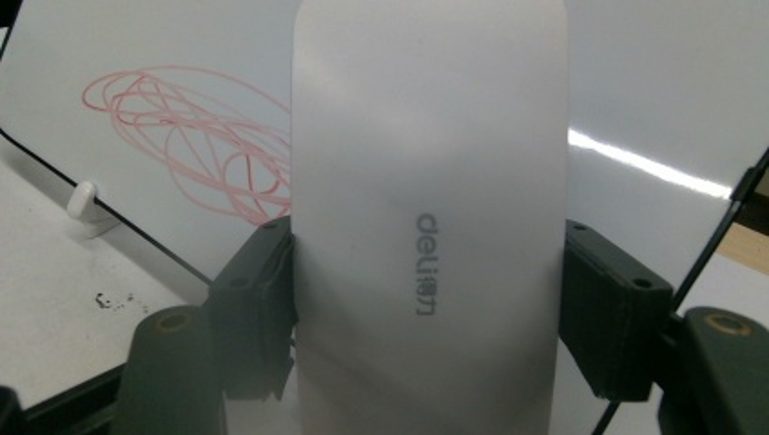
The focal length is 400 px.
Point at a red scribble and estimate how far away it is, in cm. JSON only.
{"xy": [222, 151], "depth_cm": 20.1}
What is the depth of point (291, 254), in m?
0.084
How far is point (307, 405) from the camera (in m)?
0.092
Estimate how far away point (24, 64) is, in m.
0.251
